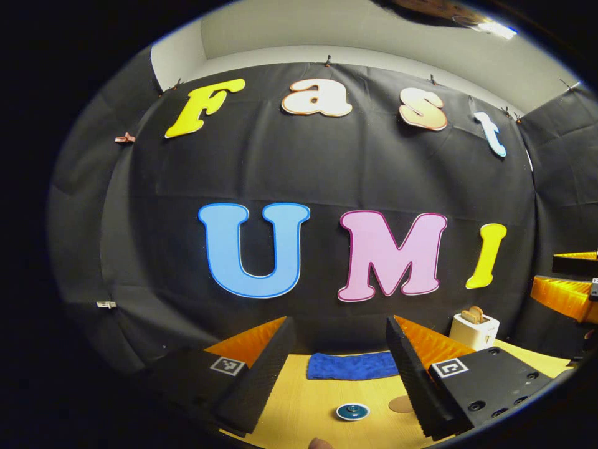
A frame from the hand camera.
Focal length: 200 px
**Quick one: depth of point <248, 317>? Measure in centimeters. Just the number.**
55.5

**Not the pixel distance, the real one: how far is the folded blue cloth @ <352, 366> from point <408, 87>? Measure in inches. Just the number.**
47.4

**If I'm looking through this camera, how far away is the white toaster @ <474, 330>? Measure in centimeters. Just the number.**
35.6

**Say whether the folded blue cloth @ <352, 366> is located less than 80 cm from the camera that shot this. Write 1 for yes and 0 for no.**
1

